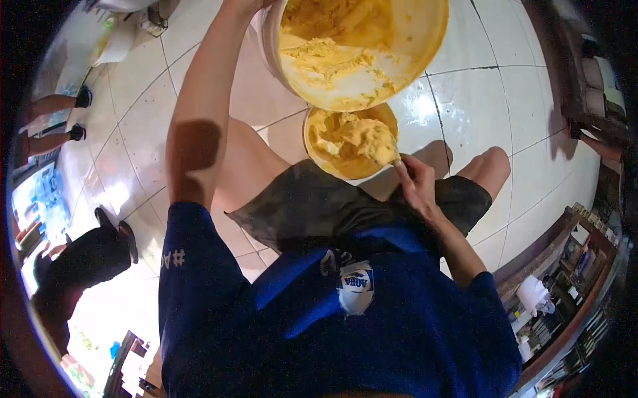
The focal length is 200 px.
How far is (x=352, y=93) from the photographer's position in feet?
1.182

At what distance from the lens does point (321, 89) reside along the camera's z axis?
0.345m

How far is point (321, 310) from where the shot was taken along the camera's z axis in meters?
0.202

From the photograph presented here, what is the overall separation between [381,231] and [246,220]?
25.8cm

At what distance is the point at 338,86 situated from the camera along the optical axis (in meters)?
0.364

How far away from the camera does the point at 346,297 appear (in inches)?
8.63

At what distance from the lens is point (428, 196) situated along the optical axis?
14.11 inches

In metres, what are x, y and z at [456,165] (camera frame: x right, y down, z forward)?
(0.494, -0.116, 0.647)

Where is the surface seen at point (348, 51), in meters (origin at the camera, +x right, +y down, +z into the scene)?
(0.056, -0.349, 0.400)

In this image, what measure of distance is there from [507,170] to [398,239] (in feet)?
1.306

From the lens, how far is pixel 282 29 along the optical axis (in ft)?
1.160

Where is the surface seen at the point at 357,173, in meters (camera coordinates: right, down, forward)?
(0.083, -0.059, 0.532)

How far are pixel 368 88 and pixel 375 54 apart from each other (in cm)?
10.3

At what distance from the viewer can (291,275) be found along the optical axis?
0.247 m

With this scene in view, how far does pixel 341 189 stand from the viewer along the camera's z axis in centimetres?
45.1
